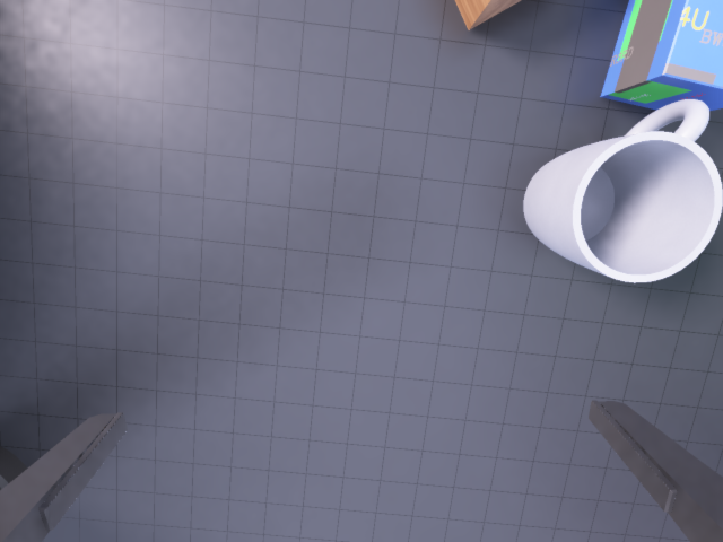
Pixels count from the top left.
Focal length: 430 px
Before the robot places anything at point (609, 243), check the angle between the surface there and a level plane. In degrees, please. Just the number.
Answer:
83
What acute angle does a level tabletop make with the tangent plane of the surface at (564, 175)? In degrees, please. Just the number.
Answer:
89
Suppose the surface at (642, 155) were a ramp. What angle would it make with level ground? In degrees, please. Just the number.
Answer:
88
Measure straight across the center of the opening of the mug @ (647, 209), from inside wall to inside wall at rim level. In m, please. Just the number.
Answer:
0.064
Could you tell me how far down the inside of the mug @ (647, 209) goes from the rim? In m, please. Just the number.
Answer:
0.073
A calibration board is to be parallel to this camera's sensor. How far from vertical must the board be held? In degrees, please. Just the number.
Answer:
79
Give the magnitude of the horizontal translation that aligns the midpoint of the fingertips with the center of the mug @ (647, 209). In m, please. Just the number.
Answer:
0.142
